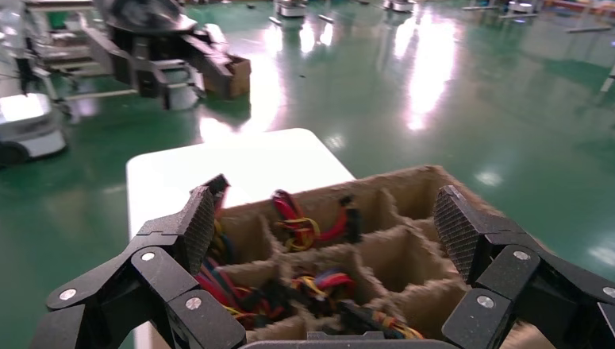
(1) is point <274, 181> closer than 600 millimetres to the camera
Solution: No
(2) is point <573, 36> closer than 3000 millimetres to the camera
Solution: No
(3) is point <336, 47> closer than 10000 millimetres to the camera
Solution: Yes
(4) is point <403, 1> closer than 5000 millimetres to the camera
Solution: No
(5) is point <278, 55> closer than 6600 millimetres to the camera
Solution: Yes
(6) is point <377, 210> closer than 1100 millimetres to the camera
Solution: Yes
